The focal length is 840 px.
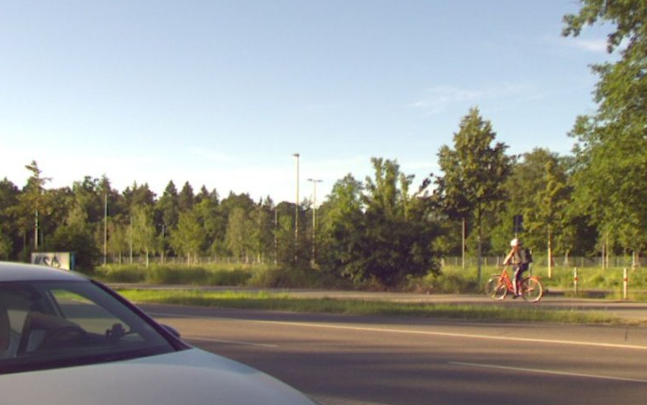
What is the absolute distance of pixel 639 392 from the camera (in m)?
8.72

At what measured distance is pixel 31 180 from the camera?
45730mm

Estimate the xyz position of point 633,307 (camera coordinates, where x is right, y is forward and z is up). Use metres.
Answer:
(8.28, 22.96, -2.76)

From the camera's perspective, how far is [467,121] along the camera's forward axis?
104ft

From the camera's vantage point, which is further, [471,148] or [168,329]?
[471,148]

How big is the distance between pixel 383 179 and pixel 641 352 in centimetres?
2020

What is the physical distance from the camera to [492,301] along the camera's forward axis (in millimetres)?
25289

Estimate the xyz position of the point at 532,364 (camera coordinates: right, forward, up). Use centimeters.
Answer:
(265, 1082, -202)

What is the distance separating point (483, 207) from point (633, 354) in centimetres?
1965

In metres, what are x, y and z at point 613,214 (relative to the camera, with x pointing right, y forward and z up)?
(11.81, 35.09, -0.51)

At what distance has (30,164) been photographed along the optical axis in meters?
45.1

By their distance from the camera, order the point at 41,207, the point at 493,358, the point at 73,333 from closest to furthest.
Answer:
the point at 73,333, the point at 493,358, the point at 41,207

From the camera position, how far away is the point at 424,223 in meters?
31.2

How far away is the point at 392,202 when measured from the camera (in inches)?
1224

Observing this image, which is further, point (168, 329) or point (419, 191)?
point (419, 191)

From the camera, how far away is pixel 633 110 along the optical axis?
105 feet

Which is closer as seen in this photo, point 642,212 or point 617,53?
point 617,53

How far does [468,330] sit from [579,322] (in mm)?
3740

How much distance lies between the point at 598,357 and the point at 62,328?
8.71 m

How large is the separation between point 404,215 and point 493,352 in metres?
20.3

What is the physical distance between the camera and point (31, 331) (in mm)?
4804

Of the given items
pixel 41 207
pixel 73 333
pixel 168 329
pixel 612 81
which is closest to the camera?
pixel 168 329

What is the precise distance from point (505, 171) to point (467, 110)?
8.75 feet
